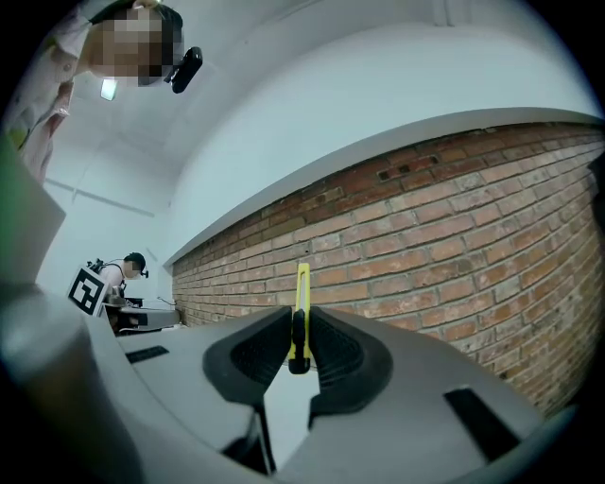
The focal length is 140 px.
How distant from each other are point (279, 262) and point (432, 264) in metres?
0.53

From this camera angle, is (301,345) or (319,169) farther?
(319,169)

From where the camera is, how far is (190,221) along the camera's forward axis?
88.2cm

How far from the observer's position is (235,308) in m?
0.66

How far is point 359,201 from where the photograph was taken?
1.485 feet

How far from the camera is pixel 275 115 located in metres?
0.60

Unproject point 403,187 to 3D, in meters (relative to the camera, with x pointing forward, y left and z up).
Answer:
(0.386, -0.314, 0.168)

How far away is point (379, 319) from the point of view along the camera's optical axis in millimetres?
351

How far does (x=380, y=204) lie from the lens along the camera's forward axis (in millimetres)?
417

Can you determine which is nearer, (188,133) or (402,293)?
(402,293)

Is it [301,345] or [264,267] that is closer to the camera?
[301,345]

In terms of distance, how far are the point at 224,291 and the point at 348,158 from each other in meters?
0.88

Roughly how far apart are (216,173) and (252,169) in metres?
0.42

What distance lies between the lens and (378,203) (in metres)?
0.42

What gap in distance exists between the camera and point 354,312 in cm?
39.0

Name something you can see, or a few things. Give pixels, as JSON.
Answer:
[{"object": "utility knife", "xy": [301, 296]}]

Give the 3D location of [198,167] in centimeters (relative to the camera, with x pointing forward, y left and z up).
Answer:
(110.6, 102.9, 70.4)

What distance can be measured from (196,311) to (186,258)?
1.820 feet
